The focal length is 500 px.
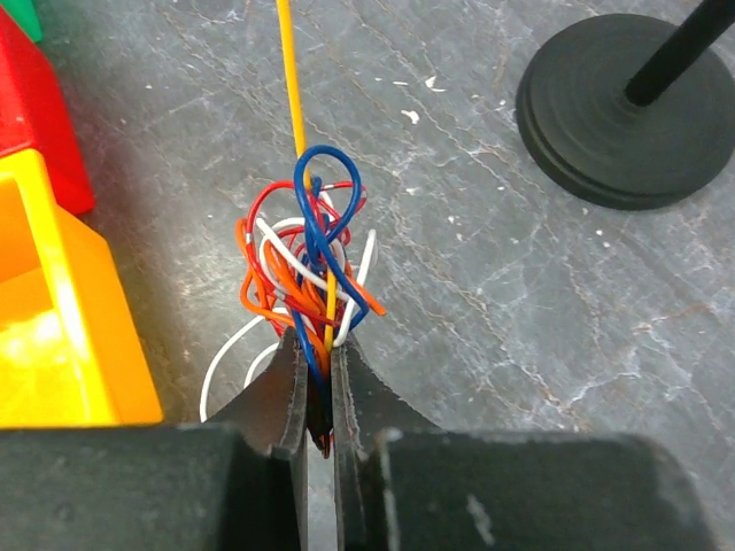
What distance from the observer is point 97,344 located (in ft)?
0.56

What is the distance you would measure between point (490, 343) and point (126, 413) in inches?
6.67

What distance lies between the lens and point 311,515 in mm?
228

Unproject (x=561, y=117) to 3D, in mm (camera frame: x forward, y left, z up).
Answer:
(269, -101, 83)

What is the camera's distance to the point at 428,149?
279 millimetres

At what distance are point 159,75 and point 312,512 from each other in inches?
10.08

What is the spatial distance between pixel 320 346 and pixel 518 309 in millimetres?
164

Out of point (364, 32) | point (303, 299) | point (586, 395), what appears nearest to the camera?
point (303, 299)

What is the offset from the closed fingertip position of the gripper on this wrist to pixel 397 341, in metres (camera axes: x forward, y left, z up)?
(0.102, -0.029, -0.015)

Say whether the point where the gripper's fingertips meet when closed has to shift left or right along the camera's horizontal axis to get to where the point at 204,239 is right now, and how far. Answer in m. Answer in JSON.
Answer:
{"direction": "left", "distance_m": 0.073}

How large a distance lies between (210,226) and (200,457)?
0.801ft

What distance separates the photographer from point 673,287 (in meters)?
0.27

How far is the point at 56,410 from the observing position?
0.752ft

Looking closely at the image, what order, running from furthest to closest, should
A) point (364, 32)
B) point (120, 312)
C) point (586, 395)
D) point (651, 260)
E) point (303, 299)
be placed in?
point (364, 32), point (651, 260), point (586, 395), point (120, 312), point (303, 299)

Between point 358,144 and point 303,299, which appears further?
point 358,144

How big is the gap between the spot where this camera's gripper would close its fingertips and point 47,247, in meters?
0.11

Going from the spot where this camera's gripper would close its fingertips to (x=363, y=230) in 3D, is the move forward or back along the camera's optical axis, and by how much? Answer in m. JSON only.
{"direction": "forward", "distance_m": 0.116}

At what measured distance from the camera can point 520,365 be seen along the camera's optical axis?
25.1 centimetres

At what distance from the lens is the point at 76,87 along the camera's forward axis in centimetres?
28.0

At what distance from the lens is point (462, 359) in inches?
9.85

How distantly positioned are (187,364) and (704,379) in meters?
0.25

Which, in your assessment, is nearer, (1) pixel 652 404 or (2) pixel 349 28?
(1) pixel 652 404

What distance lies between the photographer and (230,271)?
255 millimetres

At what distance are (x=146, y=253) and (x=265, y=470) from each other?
240mm

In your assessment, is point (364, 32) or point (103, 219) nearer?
point (103, 219)

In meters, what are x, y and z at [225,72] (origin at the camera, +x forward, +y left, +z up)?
(0.287, 0.084, 0.120)

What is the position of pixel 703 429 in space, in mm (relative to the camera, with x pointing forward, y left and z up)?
(248, -159, -73)
